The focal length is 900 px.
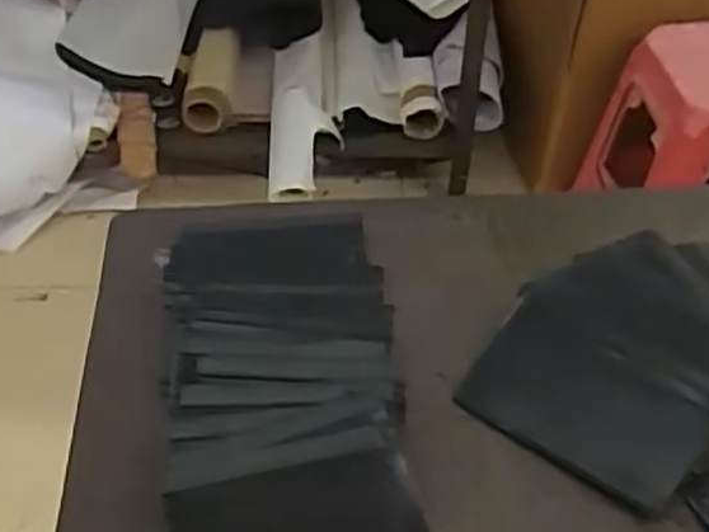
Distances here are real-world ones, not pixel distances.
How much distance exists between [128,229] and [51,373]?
56.39 inches

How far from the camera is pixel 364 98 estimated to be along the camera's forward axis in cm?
189.3

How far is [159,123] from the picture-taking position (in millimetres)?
1891

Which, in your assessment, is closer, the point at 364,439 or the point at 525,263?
the point at 364,439

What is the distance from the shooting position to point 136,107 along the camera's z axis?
6.150 feet

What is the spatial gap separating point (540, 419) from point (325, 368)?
0.358ft

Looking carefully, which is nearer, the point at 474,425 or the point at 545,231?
the point at 474,425

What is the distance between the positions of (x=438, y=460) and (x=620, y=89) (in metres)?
1.493

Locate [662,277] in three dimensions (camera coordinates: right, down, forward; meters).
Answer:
(0.159, 0.007, 0.492)

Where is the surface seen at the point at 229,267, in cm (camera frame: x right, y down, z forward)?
(-6.9, 0.1, 48.7)

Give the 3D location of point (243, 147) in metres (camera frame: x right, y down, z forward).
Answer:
(-0.240, -0.248, 1.902)

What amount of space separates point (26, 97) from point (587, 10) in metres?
1.124

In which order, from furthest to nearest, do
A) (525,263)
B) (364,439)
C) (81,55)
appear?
1. (81,55)
2. (525,263)
3. (364,439)

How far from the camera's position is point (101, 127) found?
1.840 m

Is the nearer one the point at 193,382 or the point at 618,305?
the point at 193,382

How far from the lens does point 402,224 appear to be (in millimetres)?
555

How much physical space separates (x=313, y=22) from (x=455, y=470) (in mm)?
1805

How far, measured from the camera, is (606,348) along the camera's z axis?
47.1cm

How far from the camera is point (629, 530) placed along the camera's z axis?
419mm

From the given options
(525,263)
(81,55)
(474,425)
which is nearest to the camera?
(474,425)

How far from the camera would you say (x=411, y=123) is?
1898mm

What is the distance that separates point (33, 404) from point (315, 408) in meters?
1.555

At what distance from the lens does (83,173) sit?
1.967m
